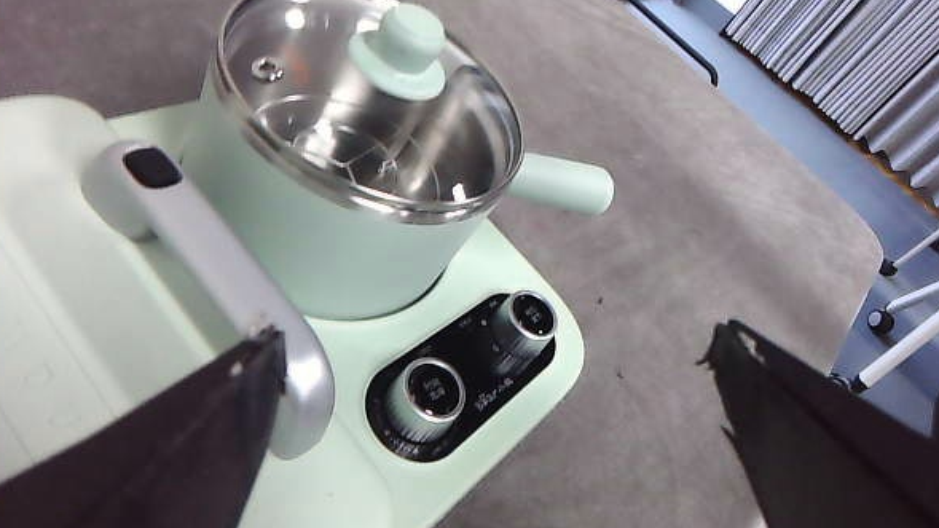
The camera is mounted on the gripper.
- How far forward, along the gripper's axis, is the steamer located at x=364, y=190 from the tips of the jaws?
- 17.8 cm.
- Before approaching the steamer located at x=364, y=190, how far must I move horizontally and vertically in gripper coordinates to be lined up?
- 5.9 cm left, 4.3 cm down.
